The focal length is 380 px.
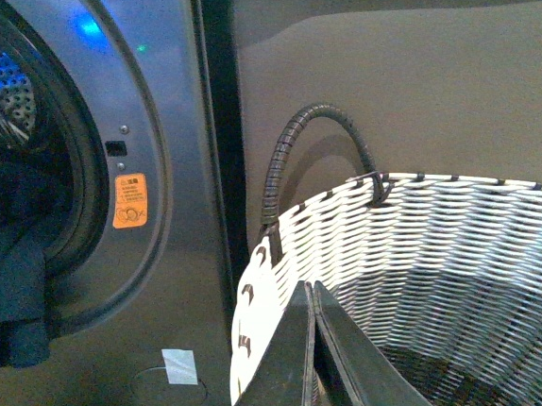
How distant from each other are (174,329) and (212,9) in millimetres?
356

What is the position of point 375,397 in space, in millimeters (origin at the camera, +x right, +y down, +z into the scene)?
(18, 33, 63)

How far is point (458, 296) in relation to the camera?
1.406 feet

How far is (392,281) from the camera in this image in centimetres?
42.7

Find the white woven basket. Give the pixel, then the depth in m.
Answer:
[410,248], 0.403 m

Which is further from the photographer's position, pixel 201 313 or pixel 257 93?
pixel 201 313

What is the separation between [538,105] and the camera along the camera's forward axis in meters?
0.33

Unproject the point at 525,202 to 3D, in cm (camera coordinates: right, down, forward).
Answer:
(24.8, 0.0, 36.4)

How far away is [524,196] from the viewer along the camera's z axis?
1.186 feet

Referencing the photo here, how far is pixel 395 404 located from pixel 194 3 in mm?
308

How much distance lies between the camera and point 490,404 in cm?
45.8

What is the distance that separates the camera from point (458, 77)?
1.061ft

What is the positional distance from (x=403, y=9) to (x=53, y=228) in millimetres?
413

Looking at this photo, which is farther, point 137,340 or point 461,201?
point 137,340

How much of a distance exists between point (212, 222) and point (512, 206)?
297mm

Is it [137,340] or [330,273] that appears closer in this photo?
[330,273]

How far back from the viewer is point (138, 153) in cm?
35.0

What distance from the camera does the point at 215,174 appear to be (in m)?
0.36
